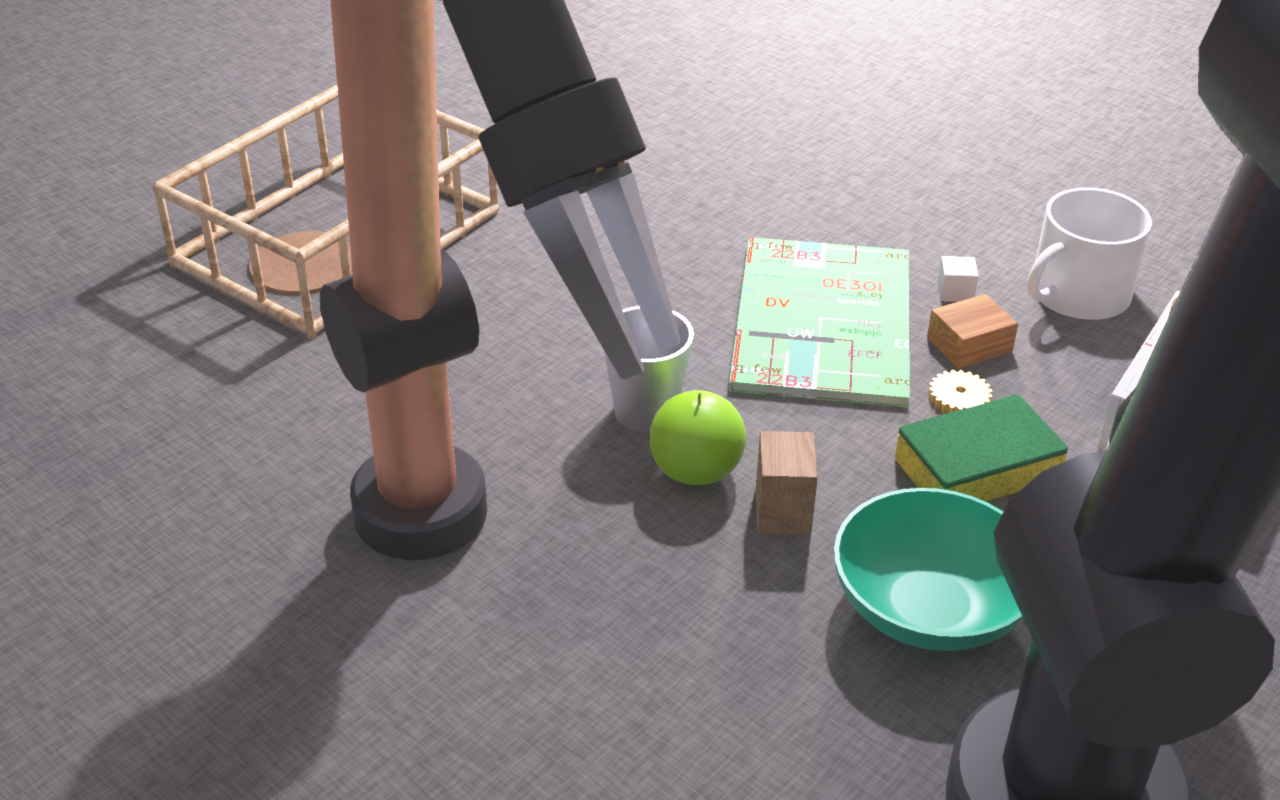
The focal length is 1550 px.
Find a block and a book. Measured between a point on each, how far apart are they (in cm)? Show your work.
Block: pixel (972, 330), depth: about 126.5 cm
Book: pixel (823, 323), depth: about 130.3 cm
Offset across the image: about 11.8 cm
Depth offset = 130.3 - 126.5 = 3.8 cm
Distance = sqrt(offset across the image^2 + depth offset^2) = sqrt(11.8^2 + 3.8^2) = 12.4 cm
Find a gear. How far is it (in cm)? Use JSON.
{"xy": [958, 391], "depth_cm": 124.6}
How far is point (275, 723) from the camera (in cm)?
98.8
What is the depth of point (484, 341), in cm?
129.7
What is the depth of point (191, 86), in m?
1.63
